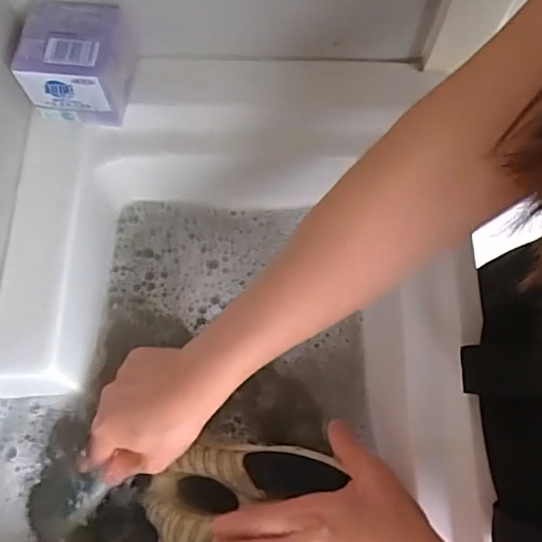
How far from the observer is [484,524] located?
389 mm

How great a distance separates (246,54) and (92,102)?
0.487 ft

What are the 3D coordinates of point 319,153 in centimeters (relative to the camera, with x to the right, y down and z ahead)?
(4.4, -10.6, 50.8)

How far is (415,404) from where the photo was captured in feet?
1.430

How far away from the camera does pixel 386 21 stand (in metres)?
0.493

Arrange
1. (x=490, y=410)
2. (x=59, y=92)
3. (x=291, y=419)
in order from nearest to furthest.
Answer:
1. (x=490, y=410)
2. (x=59, y=92)
3. (x=291, y=419)

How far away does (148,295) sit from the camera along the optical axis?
1.702 ft

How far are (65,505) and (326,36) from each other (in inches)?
17.99

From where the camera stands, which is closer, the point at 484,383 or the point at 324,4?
the point at 484,383

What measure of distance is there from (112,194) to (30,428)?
21.6cm

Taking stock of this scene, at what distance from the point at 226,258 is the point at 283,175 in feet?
0.315

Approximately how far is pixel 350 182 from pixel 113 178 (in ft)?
0.837

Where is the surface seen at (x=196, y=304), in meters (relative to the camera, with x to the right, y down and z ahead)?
(-0.068, 0.030, 0.517)

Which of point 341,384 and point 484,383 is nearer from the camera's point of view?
point 484,383

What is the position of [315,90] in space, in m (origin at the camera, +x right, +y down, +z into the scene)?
(0.040, -0.165, 0.514)

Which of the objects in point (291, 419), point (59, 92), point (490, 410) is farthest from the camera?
point (291, 419)

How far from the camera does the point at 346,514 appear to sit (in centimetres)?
37.5

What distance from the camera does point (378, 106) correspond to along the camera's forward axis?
20.23 inches

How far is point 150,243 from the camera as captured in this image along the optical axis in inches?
21.14

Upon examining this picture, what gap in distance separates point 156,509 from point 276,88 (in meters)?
0.378

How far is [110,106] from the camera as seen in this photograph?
460 mm

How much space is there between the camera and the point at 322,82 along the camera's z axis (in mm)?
516
